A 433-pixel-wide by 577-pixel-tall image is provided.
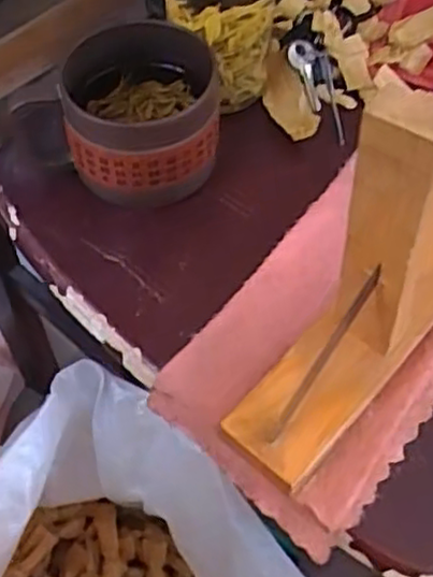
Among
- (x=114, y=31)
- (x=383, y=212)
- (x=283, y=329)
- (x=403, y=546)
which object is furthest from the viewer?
(x=114, y=31)

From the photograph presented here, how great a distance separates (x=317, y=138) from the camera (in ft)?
1.628

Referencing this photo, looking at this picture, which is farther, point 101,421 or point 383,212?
point 101,421

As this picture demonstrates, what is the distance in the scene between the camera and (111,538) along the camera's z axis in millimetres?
646

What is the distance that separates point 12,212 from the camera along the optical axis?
0.478 metres

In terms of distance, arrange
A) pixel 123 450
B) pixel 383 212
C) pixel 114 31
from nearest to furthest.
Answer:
pixel 383 212 < pixel 114 31 < pixel 123 450

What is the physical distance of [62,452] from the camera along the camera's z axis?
0.581 m

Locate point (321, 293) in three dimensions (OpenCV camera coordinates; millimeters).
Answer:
(58, 2, 430)

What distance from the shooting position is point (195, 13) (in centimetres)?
48.6

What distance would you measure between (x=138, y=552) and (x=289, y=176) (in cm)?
35.6

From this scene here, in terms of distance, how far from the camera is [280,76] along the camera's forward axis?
525 millimetres

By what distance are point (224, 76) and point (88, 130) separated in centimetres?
11.3

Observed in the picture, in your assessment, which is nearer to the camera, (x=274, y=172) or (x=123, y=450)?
(x=274, y=172)

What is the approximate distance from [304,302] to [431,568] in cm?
14.2

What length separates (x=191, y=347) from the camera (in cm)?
42.1

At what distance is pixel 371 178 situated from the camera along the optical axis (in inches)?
11.93

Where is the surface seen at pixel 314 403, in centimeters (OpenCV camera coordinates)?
(4.7, 5.6, 38.2)

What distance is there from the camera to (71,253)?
18.27 inches

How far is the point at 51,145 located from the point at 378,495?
28.3 centimetres

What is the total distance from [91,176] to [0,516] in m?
0.223

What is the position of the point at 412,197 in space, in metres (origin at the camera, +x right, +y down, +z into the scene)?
(0.076, -0.036, 0.300)

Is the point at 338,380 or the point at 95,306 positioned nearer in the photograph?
the point at 338,380

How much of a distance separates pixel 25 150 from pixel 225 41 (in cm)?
15.0
